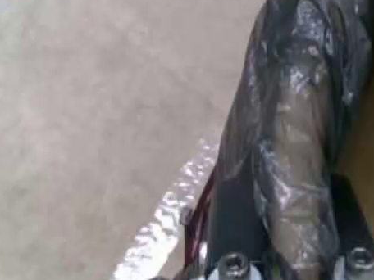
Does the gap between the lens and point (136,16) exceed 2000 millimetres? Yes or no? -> No
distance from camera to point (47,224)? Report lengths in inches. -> 22.5 inches.
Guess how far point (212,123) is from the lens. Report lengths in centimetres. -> The depth is 60.3 centimetres.
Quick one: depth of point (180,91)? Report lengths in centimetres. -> 64.1 centimetres or so.
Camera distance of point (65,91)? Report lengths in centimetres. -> The depth is 67.4 centimetres.
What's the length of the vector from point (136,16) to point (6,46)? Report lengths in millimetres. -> Looks like 226 millimetres.
